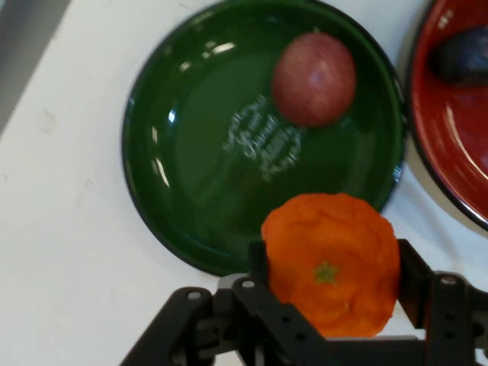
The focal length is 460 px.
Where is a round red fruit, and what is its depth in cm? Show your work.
Pixel: (313, 79)
Edge pixels: (314, 32), (314, 126)
Size in the image = 126 − 32 = 94 px
True size ≈ 6.6 cm
Depth = focal length × true size ÷ size in the image = 460 × 6.6 ÷ 94 = 32.3 cm
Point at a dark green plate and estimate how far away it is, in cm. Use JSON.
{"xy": [190, 168], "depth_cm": 39.5}
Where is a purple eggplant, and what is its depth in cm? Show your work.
Pixel: (461, 55)
Edge pixels: (458, 33), (458, 84)
Size in the image = 84 − 33 = 51 px
True size ≈ 3.4 cm
Depth = focal length × true size ÷ size in the image = 460 × 3.4 ÷ 51 = 30.7 cm
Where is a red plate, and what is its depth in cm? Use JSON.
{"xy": [458, 153], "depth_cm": 33.6}
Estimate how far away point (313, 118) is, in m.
0.327
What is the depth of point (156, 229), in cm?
37.0
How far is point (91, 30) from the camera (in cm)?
42.7
